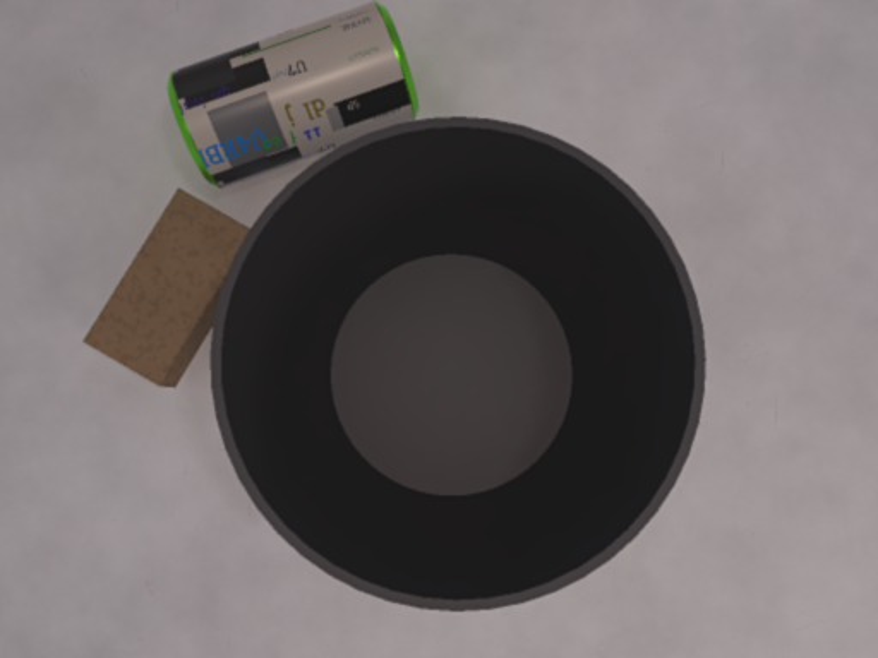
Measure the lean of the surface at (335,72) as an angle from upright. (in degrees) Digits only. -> 74
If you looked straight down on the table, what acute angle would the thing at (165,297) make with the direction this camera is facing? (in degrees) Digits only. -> 28
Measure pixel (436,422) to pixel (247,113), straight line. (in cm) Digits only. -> 19.4
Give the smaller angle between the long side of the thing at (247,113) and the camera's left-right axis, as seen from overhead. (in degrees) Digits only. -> 20
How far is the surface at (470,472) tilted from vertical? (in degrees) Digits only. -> 90
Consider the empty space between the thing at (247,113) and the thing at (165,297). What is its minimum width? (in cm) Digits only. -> 1.0
